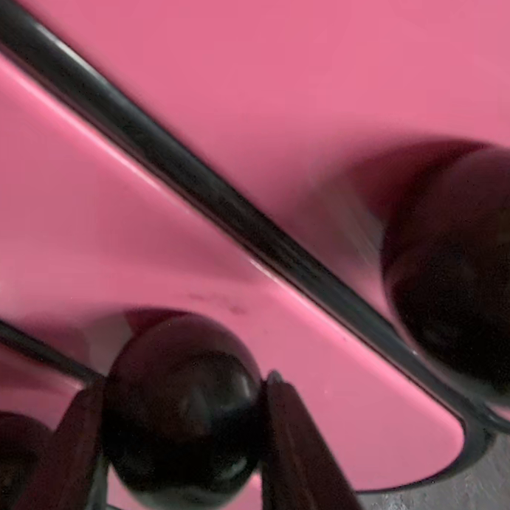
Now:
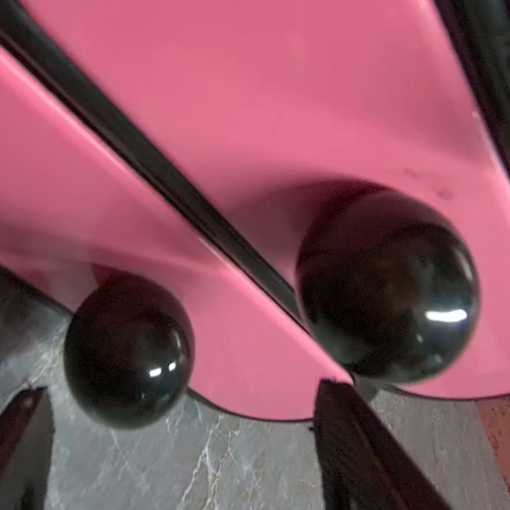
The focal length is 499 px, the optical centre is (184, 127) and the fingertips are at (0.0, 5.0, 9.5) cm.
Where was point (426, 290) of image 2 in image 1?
[207, 416]
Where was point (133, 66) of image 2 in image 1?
out of view
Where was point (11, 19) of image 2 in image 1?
out of view
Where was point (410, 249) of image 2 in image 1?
[192, 378]
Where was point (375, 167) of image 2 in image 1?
[160, 295]
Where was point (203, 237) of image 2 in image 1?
[47, 365]
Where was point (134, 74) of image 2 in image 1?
out of view
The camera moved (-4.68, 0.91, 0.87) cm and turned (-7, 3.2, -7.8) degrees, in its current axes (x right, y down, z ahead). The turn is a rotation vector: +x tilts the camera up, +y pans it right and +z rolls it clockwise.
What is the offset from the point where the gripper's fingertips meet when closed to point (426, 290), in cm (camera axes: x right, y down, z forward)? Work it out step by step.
In image 1: (207, 416)
Lens distortion: small
Without the rotation = (207, 416) rotated by (7, -3.2, 7.8) degrees = (145, 339)
Parallax in x = 145 - 426 = -281 px
Pixels from centre = 145 - 184 = -39 px
Depth = (focal length * move right - pixels from centre * move ahead) / parallax = (499 * (-4.68) - (-39) * 0.87) / (-281) = (-2335.32 - (-33.93)) / (-281) = -2301.39 / (-281) = 8.2 cm
Right of the camera ~ 4.0 cm
Down from the camera ~ 2.5 cm
Offset = (right, down, depth) - fingertips = (4.0, 2.5, 8.2) - (0.0, 5.0, 9.5) = (4.0, -2.5, -1.3) cm
Is that point where the fingertips would close? no
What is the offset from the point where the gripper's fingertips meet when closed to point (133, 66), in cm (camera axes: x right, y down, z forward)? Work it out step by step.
In image 1: out of view, so can't triangulate
Depth by eye ~ 8.0 cm
Right of the camera = (x - centre x) * depth / focal length = (133 - 184) * 8.0 / 499 = -0.8 cm
Down from the camera = (y - centre y) * depth / focal length = (66 - 127) * 8.0 / 499 = -1.0 cm
Offset = (right, down, depth) - fingertips = (-0.8, -1.0, 8.0) - (0.0, 5.0, 9.5) = (-0.8, -6.0, -1.5) cm
Is that point where the fingertips would close? no
